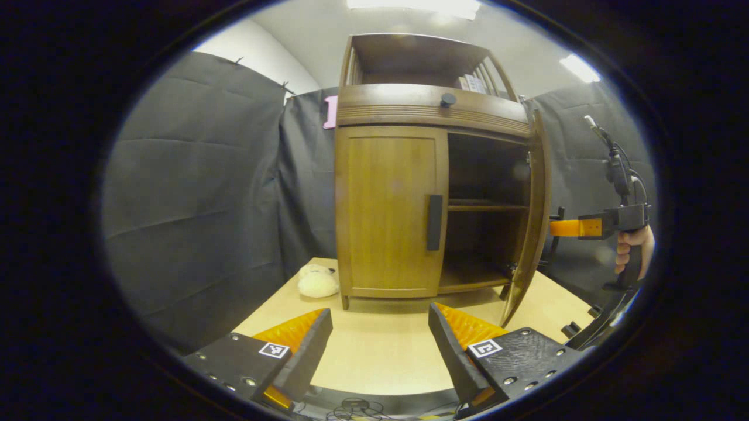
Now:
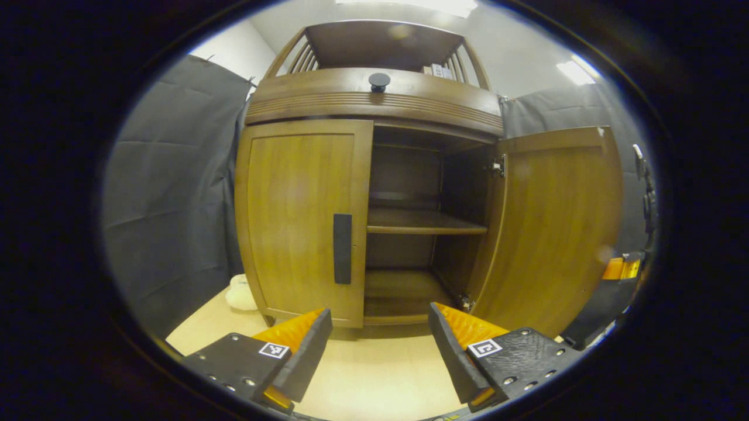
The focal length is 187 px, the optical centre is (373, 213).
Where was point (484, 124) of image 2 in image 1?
[519, 130]
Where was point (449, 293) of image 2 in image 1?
[496, 264]
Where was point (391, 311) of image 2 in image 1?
[455, 283]
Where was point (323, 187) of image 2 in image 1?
[416, 178]
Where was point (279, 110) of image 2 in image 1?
[370, 116]
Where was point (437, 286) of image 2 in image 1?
[485, 264]
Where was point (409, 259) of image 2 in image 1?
[458, 243]
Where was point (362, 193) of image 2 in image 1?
[445, 182]
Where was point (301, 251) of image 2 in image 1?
[396, 229]
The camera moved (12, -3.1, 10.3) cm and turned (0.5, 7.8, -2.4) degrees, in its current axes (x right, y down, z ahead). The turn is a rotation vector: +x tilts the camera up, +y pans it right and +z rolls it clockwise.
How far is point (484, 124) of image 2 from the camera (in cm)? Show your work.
Same point in image 1: (519, 130)
Lens distortion: too large to triangulate
Depth ≈ 29.0 cm
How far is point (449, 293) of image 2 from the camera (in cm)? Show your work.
Same point in image 1: (496, 264)
Lens distortion: too large to triangulate
Depth ≈ 48.8 cm
